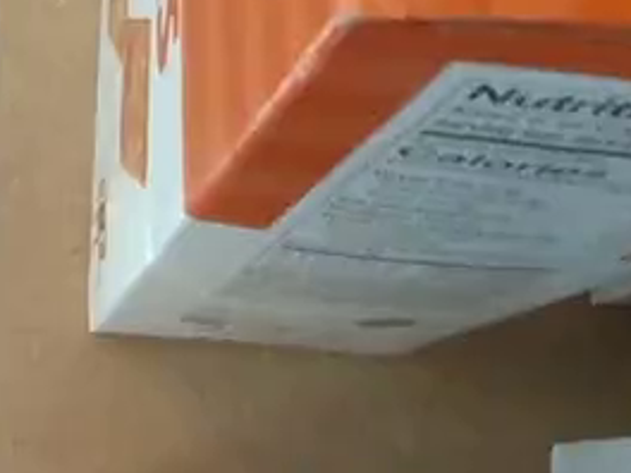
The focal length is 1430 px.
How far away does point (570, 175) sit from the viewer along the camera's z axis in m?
0.16

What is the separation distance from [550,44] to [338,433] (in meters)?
0.21

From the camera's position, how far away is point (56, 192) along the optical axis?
1.055 ft

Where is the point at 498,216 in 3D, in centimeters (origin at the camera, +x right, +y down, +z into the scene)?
(2.2, -0.2, 18.1)

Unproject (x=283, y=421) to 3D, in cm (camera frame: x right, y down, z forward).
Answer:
(-0.7, 4.2, 32.4)

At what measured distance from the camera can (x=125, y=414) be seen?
0.32m

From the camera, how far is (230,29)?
0.17 m

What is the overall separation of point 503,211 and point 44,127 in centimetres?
16.9

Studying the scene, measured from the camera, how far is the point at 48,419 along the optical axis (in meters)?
0.31

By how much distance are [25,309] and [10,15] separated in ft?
0.22

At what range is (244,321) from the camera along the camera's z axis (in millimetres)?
281

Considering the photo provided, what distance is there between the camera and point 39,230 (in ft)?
1.05

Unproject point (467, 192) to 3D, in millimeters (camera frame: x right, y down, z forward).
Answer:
(18, -5, 171)

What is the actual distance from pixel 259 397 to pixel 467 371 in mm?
49

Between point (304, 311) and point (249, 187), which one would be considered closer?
point (249, 187)

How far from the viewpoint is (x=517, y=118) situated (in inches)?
5.60

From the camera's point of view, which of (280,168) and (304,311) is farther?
(304,311)

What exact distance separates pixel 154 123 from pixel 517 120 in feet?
0.30

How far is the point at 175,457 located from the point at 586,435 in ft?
0.32

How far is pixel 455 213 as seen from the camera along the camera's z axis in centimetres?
18.1
